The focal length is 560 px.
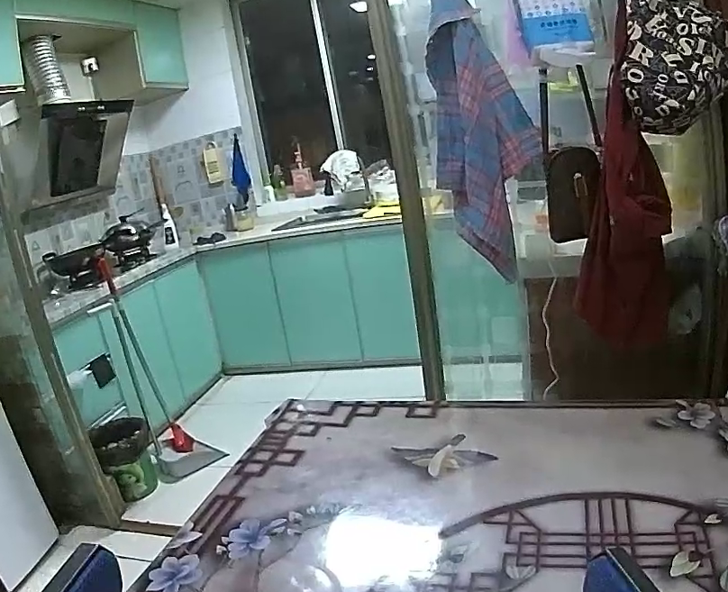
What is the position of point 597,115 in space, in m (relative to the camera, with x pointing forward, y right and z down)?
(1.020, 0.468, -0.380)

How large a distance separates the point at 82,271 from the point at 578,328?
2221 millimetres

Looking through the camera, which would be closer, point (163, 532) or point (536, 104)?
point (536, 104)

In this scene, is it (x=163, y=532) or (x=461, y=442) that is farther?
(x=163, y=532)

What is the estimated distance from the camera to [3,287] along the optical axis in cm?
158.7

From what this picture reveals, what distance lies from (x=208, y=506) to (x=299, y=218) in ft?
8.499

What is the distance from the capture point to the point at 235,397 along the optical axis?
2.772 meters

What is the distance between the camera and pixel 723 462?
0.514 metres

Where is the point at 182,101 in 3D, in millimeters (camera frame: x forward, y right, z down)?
(3264, -1124, -1272)

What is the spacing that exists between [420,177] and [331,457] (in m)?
0.710

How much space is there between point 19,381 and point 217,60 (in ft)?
7.556

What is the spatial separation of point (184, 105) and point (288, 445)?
10.191 ft

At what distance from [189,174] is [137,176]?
0.335m

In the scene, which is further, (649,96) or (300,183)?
(300,183)

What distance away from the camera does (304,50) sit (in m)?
3.106

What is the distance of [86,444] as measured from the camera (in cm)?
172.3

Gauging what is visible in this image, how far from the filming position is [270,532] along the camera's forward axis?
0.536m

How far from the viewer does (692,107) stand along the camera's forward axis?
0.798 meters

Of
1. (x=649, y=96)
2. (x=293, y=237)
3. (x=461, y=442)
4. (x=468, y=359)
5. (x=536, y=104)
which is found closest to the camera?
(x=461, y=442)

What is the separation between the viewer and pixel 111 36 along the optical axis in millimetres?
2676

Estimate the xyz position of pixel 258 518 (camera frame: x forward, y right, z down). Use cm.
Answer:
(56.5, -11.6, 24.1)

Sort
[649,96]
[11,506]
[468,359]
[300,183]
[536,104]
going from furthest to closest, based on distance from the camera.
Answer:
[300,183] > [11,506] > [468,359] > [536,104] > [649,96]

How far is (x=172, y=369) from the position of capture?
2626 mm
